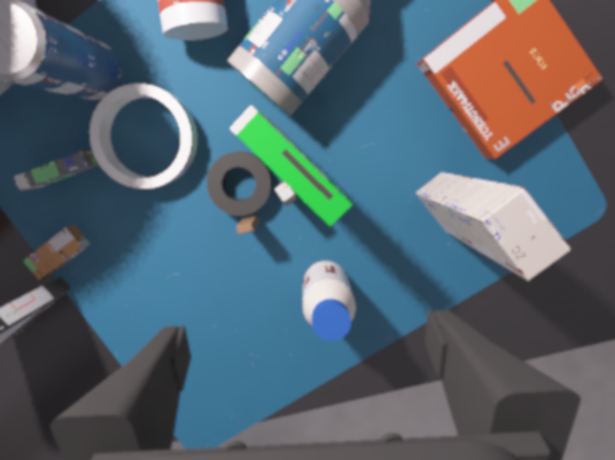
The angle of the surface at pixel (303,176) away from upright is 90°.
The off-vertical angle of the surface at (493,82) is 90°.
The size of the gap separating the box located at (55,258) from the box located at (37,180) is 5 centimetres.
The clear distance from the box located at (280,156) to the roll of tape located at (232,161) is 1 centimetre.
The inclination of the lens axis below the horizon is 80°.
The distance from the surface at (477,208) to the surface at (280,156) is 13 centimetres.
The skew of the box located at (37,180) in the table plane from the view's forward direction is 71°.
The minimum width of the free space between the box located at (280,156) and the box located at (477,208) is 7 centimetres.
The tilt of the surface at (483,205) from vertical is 0°.
